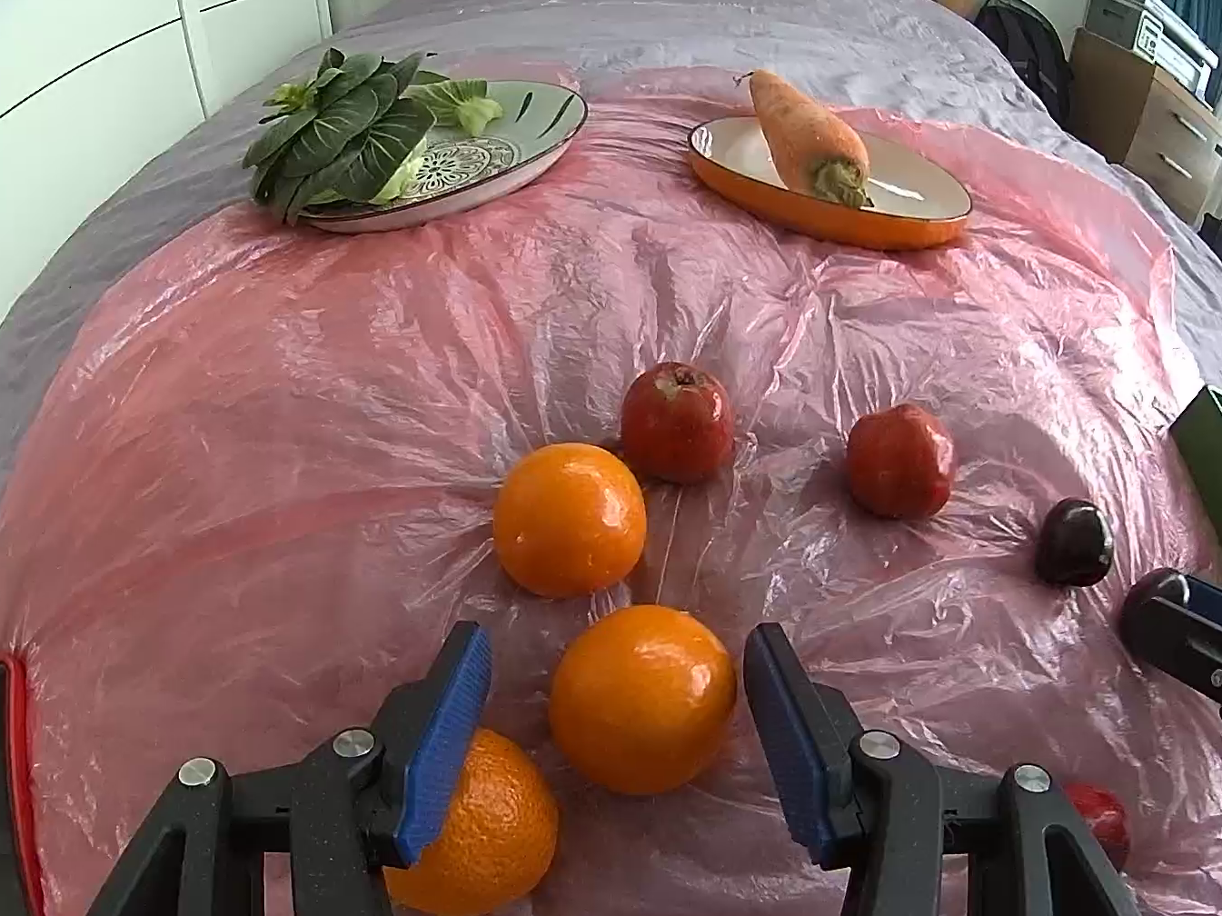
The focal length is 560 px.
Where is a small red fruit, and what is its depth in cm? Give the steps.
Pixel: (678, 422)
Endpoints: (674, 481), (680, 362)
Apparent size = sqrt((680 - 674)**2 + (481 - 362)**2) = 119 px
Physical size ~ 3.1 cm
Depth = focal length * physical size / apparent size = 560 * 3.1 / 119 = 14.6 cm
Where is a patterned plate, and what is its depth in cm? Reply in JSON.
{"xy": [465, 171], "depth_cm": 28.2}
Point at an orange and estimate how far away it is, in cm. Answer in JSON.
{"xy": [642, 696], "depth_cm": 9.8}
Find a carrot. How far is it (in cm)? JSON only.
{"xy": [819, 154], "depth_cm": 22.2}
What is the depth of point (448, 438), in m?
0.15
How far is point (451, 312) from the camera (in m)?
0.18
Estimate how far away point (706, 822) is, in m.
0.10
